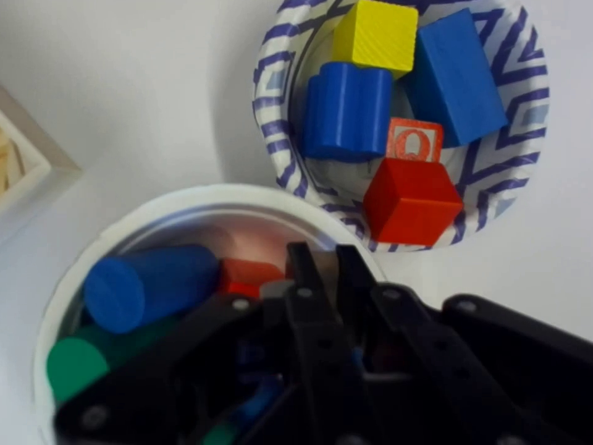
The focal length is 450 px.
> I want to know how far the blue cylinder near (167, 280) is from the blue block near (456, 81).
16.7 cm
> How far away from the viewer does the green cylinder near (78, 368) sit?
15.6 cm
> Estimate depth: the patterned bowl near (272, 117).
20.6 cm
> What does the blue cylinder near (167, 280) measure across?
2.7 cm
